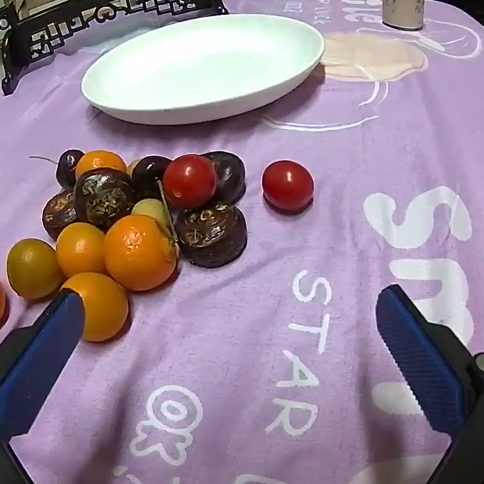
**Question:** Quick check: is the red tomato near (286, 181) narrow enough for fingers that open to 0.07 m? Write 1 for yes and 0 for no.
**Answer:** 1

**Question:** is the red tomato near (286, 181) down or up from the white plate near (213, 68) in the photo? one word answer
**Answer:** down

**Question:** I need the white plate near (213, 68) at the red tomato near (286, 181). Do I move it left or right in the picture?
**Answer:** right

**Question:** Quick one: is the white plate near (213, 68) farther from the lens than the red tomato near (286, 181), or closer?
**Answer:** farther

